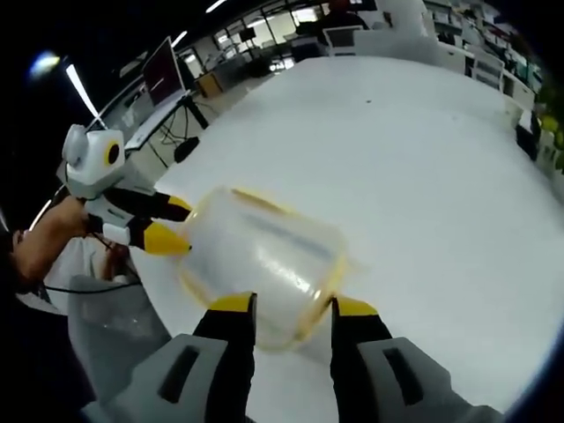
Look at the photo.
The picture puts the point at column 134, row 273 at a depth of 49.7 centimeters.
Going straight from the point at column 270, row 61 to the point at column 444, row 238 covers 518.2 centimeters.
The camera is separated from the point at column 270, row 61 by 351.8 centimeters.
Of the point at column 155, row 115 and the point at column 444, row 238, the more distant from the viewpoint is the point at column 155, row 115.
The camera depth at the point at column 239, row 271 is 19.5 centimeters.
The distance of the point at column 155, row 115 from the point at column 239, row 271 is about 71.1 centimeters.
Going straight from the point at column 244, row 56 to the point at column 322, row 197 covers 524.6 centimeters.
